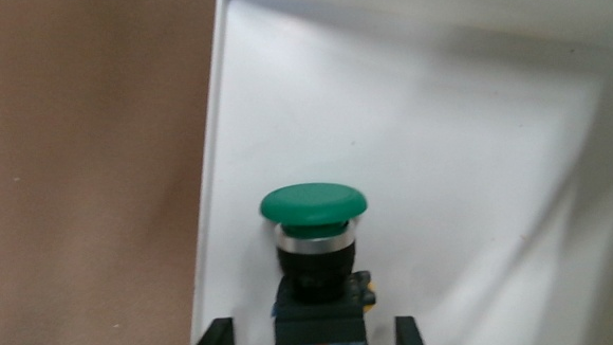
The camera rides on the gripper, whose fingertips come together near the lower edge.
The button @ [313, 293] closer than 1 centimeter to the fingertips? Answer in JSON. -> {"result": false}
